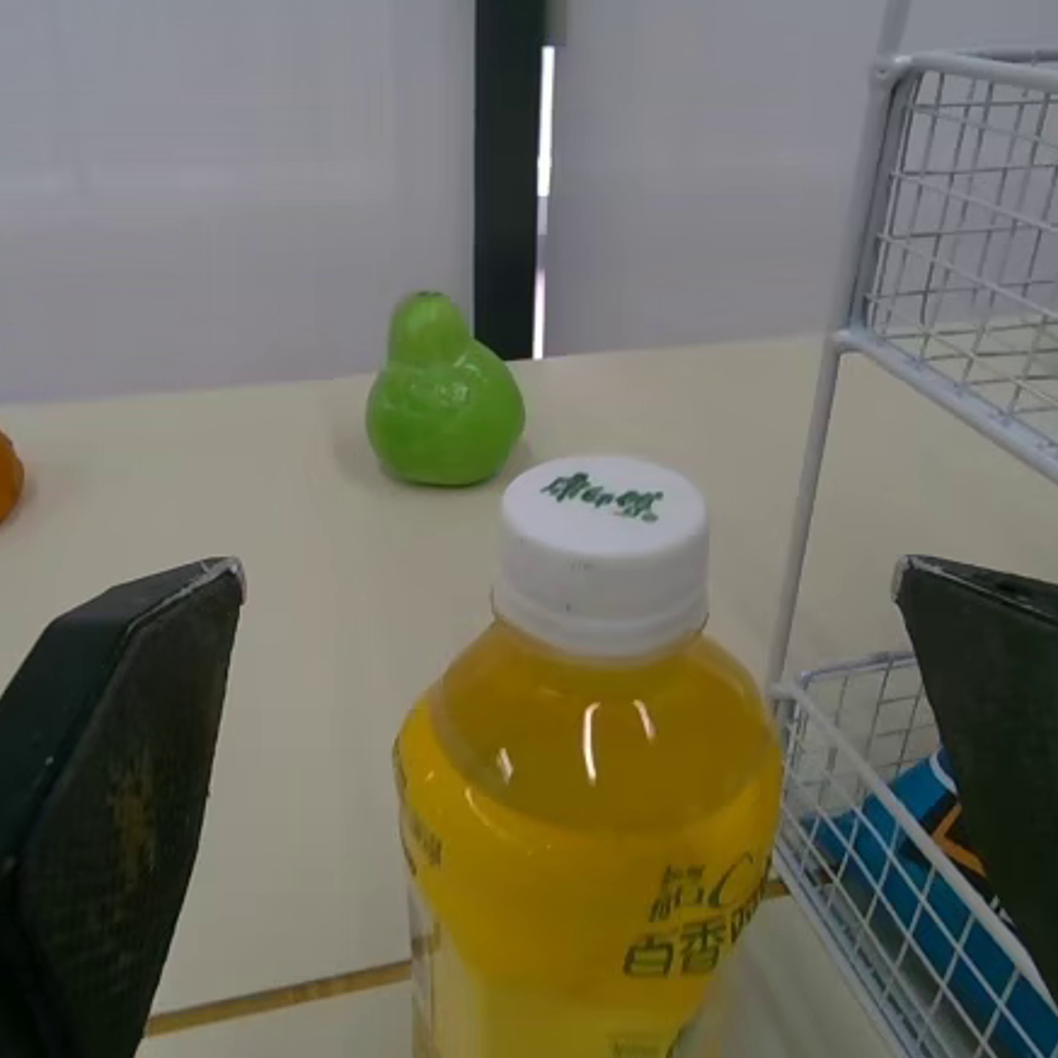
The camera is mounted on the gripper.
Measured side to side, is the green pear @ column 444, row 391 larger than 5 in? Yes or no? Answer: no
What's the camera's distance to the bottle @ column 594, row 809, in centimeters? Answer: around 12.9 cm
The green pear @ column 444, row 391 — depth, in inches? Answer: around 16.8 in
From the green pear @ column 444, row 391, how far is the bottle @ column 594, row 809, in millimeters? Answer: around 313 mm
